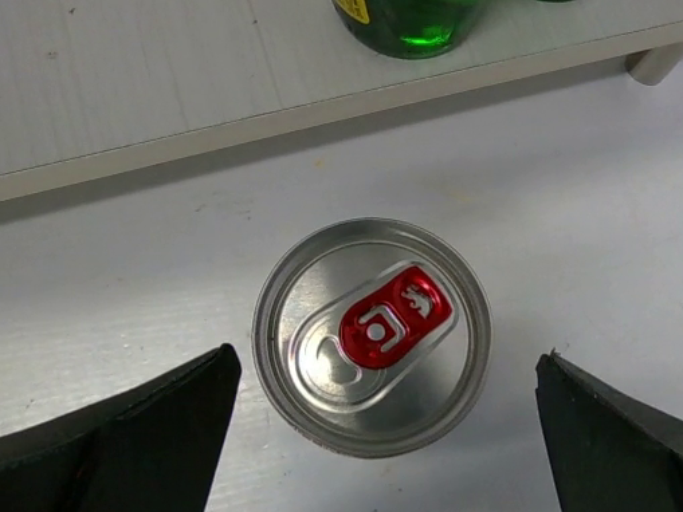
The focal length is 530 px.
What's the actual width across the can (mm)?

~52 mm

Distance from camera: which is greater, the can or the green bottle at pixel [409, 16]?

the green bottle

